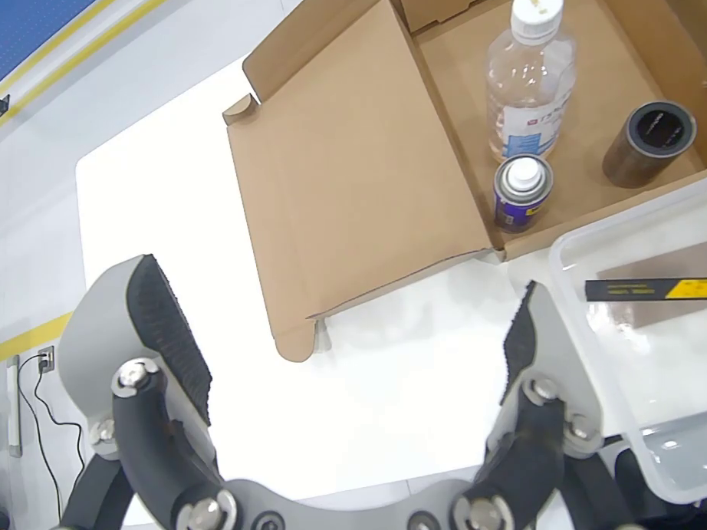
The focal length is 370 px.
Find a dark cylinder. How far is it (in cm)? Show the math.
Position in the image: (659, 131)
Endpoints: (626, 121), (666, 165)
Size in pixels = √((666 − 626)² + (165 − 121)²) = 59 px
Actual size ≈ 4.8 cm
Distance from the camera = focal length × actual size / size in pixels = 370 × 4.8 / 59 = 30.1 cm
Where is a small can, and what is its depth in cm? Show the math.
Position in the image: (523, 182)
Endpoints: (494, 193), (548, 193)
Size in pixels = 548 − 494 = 54 px
Actual size ≈ 4.1 cm
Distance from the camera = focal length × actual size / size in pixels = 370 × 4.1 / 54 = 28.1 cm
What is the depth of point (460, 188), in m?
0.337
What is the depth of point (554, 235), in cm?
31.6
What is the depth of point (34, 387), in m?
1.716
